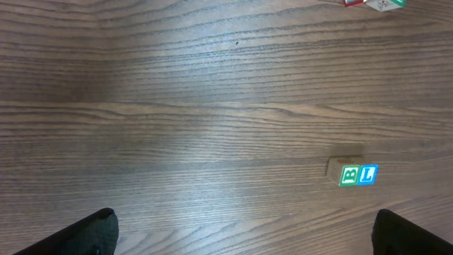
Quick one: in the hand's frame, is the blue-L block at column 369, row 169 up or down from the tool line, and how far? down: 11.5 cm
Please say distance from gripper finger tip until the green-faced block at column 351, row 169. ~27.4 cm
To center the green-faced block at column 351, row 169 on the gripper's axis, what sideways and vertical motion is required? right: 14.7 cm / down: 11.1 cm
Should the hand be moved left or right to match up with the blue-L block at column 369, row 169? right
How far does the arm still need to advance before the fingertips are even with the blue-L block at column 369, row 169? ~20.8 cm
